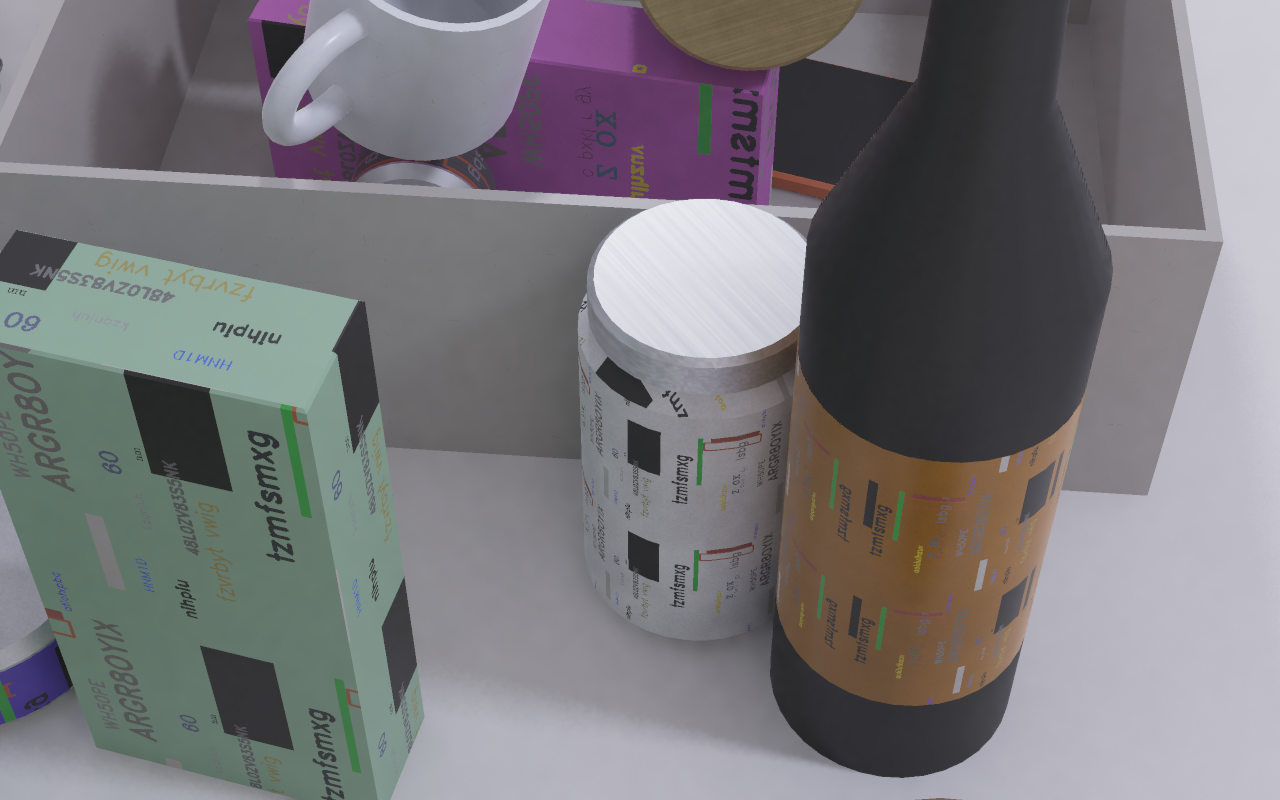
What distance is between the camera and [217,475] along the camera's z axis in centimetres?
49.7

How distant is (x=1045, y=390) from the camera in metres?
0.493

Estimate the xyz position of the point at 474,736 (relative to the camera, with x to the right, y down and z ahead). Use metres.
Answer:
(-0.051, 0.104, 0.627)

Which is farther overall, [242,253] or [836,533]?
[242,253]

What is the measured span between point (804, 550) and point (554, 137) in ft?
0.735

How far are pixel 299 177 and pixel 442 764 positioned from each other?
10.09 inches

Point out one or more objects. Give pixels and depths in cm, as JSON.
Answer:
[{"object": "jar", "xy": [689, 414], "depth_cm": 56.4}, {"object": "box", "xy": [209, 516], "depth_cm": 51.1}]

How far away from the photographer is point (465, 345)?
663 mm

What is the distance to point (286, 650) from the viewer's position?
54.9 centimetres

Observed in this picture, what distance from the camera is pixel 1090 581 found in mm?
667

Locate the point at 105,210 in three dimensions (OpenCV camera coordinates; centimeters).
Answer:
(-16.7, -5.9, 63.0)

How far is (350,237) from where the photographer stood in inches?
24.80

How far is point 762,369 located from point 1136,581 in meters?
0.183

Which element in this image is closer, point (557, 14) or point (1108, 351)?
point (1108, 351)

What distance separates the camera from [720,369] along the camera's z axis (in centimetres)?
55.3

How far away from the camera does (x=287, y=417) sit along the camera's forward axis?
1.546ft

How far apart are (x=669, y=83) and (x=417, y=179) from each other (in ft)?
0.321

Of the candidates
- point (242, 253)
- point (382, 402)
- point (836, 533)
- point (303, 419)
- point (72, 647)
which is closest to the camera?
point (303, 419)
